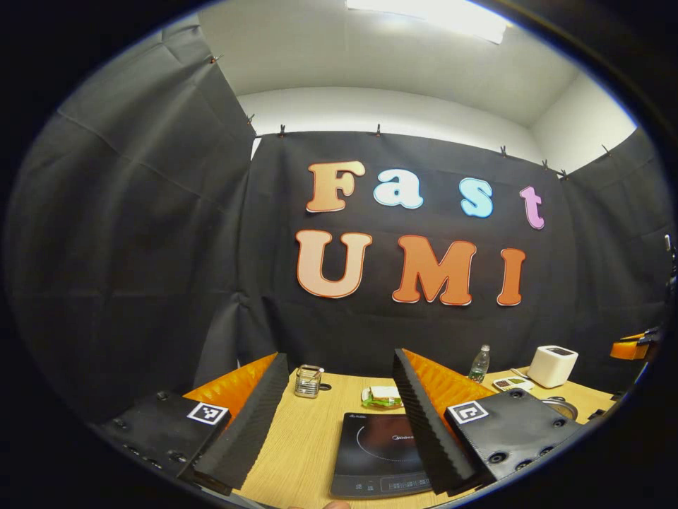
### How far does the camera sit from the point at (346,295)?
It's roughly 930 mm from the lens.

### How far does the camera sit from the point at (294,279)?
It's roughly 977 mm from the lens.

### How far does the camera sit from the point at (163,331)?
It's roughly 531 mm from the lens.

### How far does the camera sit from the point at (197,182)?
It's roughly 690 mm from the lens.

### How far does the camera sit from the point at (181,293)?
It's roughly 644 mm from the lens.

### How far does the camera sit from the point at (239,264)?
It's roughly 1012 mm from the lens.

